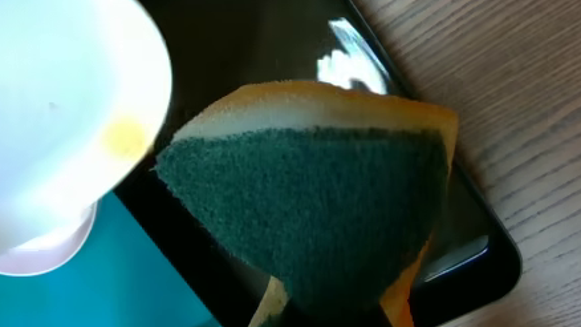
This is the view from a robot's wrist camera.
point (72, 302) camera range	38cm.
point (474, 142) camera range	25cm.
point (545, 3) camera range	21cm.
point (474, 188) camera range	24cm.
point (565, 206) camera range	24cm.
